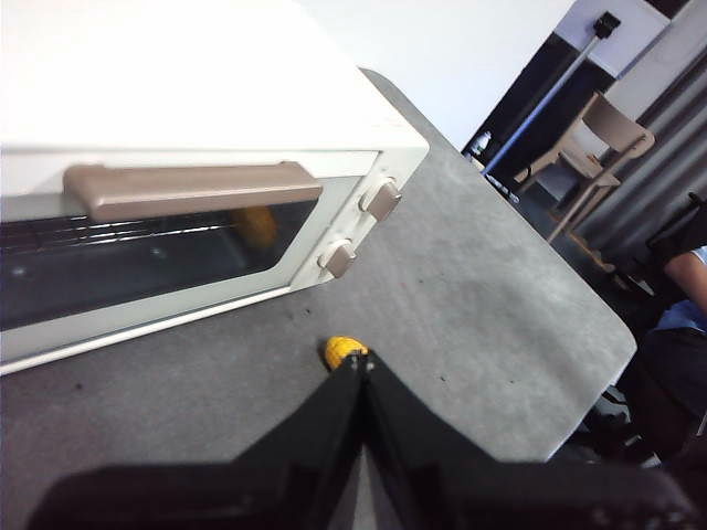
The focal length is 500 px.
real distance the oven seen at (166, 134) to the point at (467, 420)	40.3 cm
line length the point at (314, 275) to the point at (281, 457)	39.0 cm
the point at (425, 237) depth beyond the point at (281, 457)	63.4 cm
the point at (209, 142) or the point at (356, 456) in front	the point at (356, 456)
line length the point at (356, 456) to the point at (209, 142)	18.8 cm
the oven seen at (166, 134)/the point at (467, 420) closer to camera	the oven seen at (166, 134)
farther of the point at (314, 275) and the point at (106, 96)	the point at (314, 275)
